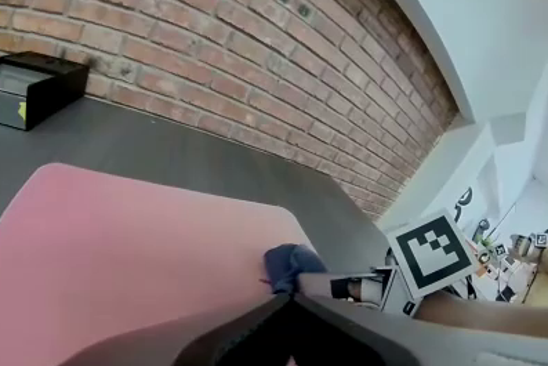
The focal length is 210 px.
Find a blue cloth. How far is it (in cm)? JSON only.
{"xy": [286, 261], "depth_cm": 26.9}
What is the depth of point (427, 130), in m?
0.992
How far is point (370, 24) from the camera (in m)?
0.555
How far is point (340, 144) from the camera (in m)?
0.820
